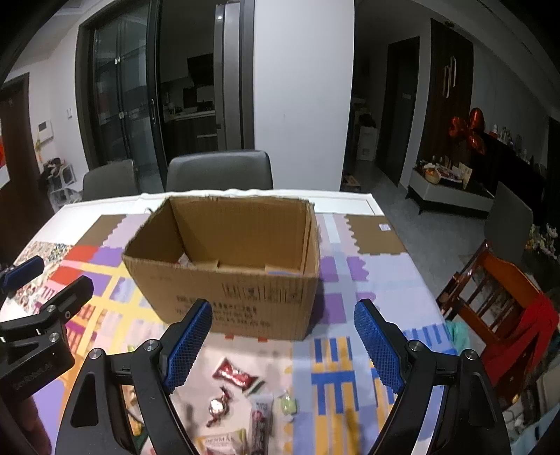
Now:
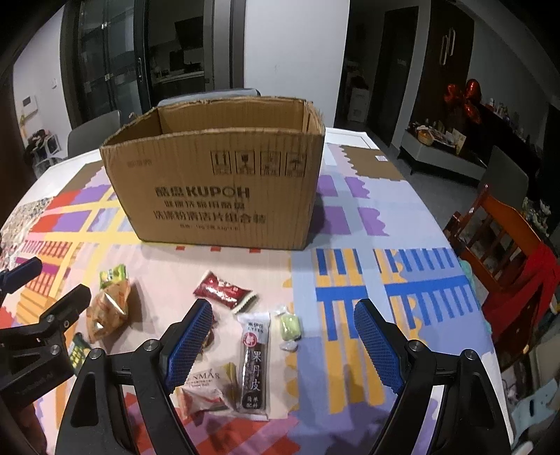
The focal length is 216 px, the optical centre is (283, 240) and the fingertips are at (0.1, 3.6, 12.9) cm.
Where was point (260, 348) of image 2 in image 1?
[264, 420]
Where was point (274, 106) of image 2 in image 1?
[279, 207]
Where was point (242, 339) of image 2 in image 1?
[251, 414]
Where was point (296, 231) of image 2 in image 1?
[296, 331]
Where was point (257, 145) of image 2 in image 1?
[261, 284]
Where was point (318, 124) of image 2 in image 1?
[316, 246]
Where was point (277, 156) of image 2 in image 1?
[277, 292]
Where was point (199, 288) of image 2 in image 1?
[216, 373]
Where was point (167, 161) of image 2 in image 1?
[185, 282]
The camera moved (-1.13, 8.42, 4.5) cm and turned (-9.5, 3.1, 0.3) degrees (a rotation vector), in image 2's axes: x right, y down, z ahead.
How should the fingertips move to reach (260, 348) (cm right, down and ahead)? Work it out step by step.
In image 1: (264, 420)
Lens distortion: too large to triangulate
Depth ≈ 17.7 cm
Right of the camera ≈ -2.0 cm
Down from the camera ≈ 9.7 cm
From the fingertips = (right, down, depth) − fingertips = (-2.0, 9.7, 17.7) − (0.1, 3.6, 12.9) = (-2.1, 6.1, 4.8) cm
If I closed now, would that point be between the fingertips? no
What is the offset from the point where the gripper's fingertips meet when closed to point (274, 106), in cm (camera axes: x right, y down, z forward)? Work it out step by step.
In image 1: (279, 207)
Lens distortion: too large to triangulate
Depth ≈ 25.6 cm
Right of the camera ≈ -1.1 cm
Down from the camera ≈ -18.5 cm
From the fingertips = (right, down, depth) − fingertips = (-1.1, -18.5, 25.6) − (0.1, 3.6, 12.9) = (-1.2, -22.1, 12.7) cm
If I closed now, would that point be between the fingertips? no
